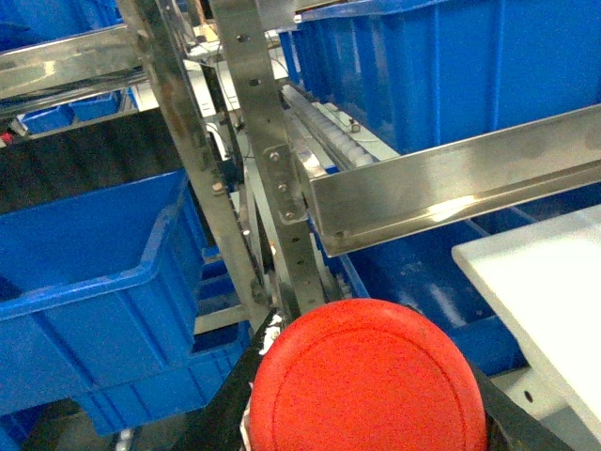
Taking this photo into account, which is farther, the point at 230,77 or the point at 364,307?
the point at 230,77

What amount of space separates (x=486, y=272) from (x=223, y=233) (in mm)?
361

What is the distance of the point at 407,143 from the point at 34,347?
47.8 centimetres

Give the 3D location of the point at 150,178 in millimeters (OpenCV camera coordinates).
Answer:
(-294, -105, 702)

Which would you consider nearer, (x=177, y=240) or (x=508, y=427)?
(x=508, y=427)

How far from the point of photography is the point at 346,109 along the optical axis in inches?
26.26

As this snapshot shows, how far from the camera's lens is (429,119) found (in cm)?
39.1

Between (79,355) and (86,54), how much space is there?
13.43 inches

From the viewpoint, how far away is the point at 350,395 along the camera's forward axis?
2.59 inches

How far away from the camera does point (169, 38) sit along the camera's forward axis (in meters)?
0.40

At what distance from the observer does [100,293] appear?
0.40 m

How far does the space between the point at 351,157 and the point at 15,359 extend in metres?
0.49

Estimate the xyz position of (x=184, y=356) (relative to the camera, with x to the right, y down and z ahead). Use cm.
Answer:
(-16.5, 16.3, 50.2)

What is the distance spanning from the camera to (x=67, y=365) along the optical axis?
0.45 m

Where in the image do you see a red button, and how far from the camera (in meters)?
[368,385], 0.065 meters

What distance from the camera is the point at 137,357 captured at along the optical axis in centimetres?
46.6

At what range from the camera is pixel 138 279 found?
1.341 ft

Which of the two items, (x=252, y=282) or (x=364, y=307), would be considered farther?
(x=252, y=282)
